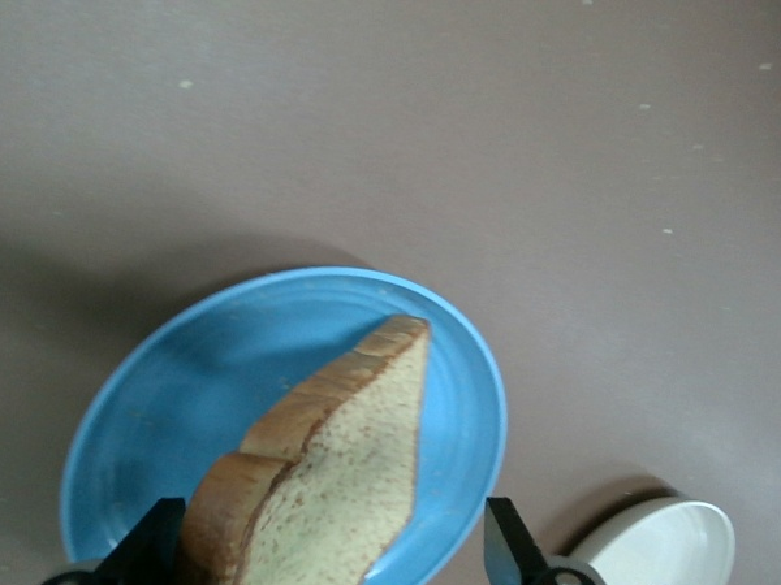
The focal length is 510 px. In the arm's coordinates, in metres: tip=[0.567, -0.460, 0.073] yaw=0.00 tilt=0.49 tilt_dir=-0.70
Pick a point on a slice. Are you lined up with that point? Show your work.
Slice: at (293, 514)
Going straight down, the gripper lands at: (329, 492)
Error right in the image ~ -0.015 m
Error up in the image ~ 0.005 m (as if seen from straight overhead; perspective puts the point's pixel below the landing spot)
Image right, in the arm's axes = (cos(yaw), sin(yaw)) = (cos(0.00), sin(0.00)) = (1.000, 0.000)
Image up, in the arm's axes = (-sin(yaw), cos(yaw)) = (0.000, 1.000)
Move = error right * image right + error up * image up = -0.015 * (1.000, 0.000) + 0.005 * (0.000, 1.000) = (-0.015, 0.005) m
Target = tip + move = (0.567, -0.460) + (-0.015, 0.005) = (0.552, -0.455) m
Distance to move = sqrt((-0.015)**2 + 0.005**2) = 0.016 m
Lined up (within 0.02 m)? 0.016 < 0.02, so yes
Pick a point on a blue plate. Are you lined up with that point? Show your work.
Blue plate: at (180, 402)
Going straight down, the gripper lands at: (329, 492)
Error right in the image ~ -0.043 m
Error up in the image ~ 0.008 m
Image right, in the arm's axes = (cos(yaw), sin(yaw)) = (cos(0.00), sin(0.00)) = (1.000, 0.000)
Image up, in the arm's axes = (-sin(yaw), cos(yaw)) = (0.000, 1.000)
Move = error right * image right + error up * image up = -0.043 * (1.000, 0.000) + 0.008 * (0.000, 1.000) = (-0.043, 0.008) m
Target = tip + move = (0.567, -0.460) + (-0.043, 0.008) = (0.524, -0.452) m
Distance to move = sqrt((-0.043)**2 + 0.008**2) = 0.044 m
Lined up (within 0.02 m)? 0.044 >= 0.02, so no
